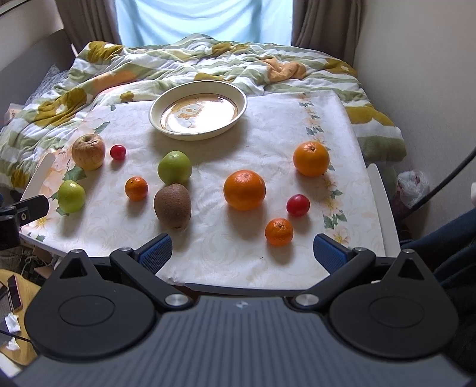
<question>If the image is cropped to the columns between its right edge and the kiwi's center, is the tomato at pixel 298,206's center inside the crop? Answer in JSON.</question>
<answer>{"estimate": "yes"}</answer>
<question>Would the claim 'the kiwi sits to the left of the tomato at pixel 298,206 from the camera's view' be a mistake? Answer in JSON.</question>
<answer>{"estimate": "no"}</answer>
